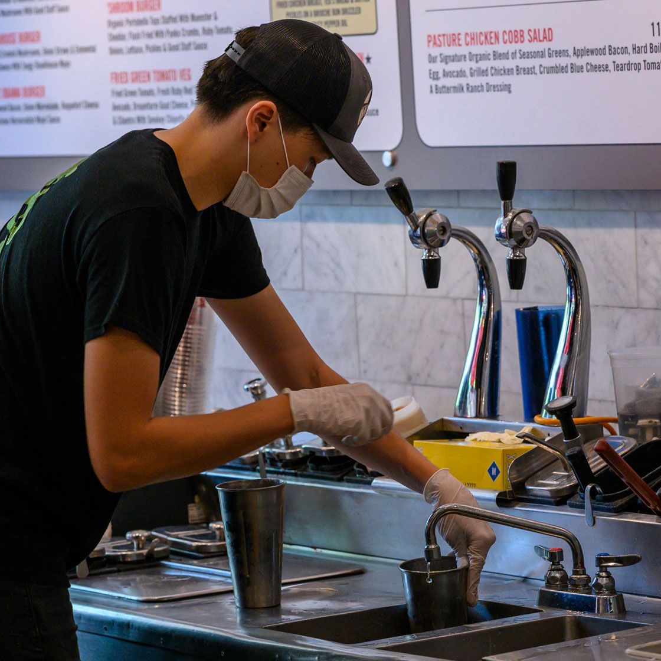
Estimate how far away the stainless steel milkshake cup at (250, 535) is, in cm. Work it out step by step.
Opposite edges: (250, 479), (258, 608)
Real size ≈ 19.1 cm
Size in pixels = √((258 - 250)² + (608 - 479)²) = 129 px
Focal length ≈ 2270 px
Distance = focal length × real size / size in pixels = 2270 × 19.1 / 129 = 336.1 cm
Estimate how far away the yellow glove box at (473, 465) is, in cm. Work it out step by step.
Opposite edges: (414, 441), (531, 449)
Real size ≈ 19.2 cm
Size in pixels = √((531 - 414)² + (449 - 441)²) = 117 px
Distance = focal length × real size / size in pixels = 2270 × 19.2 / 117 = 372.5 cm
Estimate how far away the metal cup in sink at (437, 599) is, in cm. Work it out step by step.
Opposite edges: (422, 557), (422, 632)
Real size ≈ 10.6 cm
Size in pixels = 632 - 557 = 75 px
Distance = focal length × real size / size in pixels = 2270 × 10.6 / 75 = 320.8 cm
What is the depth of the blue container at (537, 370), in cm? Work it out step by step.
Opposite edges: (522, 307), (532, 421)
Real size ≈ 21.5 cm
Size in pixels = √((532 - 522)² + (421 - 307)²) = 114 px
Distance = focal length × real size / size in pixels = 2270 × 21.5 / 114 = 428.1 cm
